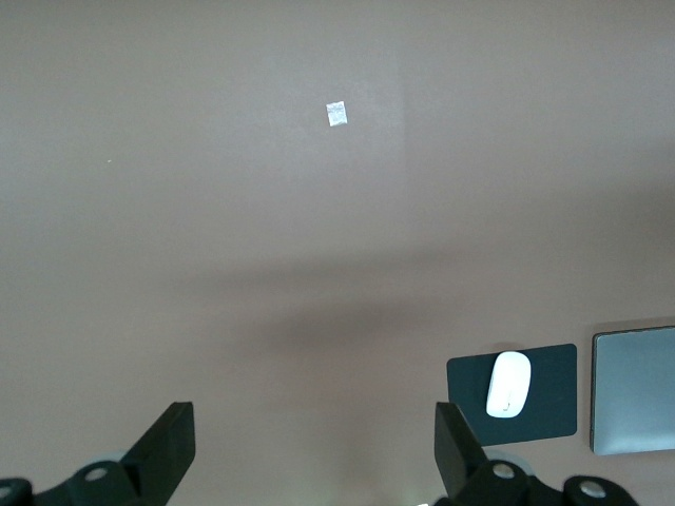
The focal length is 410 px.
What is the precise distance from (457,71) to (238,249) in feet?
1.29

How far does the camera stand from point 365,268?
1.991ft

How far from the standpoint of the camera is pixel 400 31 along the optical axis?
0.54 meters

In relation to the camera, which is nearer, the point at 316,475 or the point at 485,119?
the point at 485,119

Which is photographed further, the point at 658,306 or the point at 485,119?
the point at 658,306

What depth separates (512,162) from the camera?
580 mm

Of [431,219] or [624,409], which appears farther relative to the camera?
[624,409]

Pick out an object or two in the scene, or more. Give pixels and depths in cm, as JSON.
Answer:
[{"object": "mouse", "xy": [508, 385], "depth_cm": 63.2}]

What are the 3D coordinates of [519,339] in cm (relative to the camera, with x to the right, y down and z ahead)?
(27.9, 12.9, 63.5)

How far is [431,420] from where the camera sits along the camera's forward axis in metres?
0.66

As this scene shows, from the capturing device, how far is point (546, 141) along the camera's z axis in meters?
0.57

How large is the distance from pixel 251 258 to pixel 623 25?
0.60 meters

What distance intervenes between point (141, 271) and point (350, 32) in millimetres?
448

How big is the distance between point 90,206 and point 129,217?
0.06 meters

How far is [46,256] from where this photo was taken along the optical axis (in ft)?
1.95

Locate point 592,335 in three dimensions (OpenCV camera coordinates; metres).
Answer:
(0.395, 0.123, 0.636)

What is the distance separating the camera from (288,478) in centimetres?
67.8

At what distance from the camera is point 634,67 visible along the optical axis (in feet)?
1.82
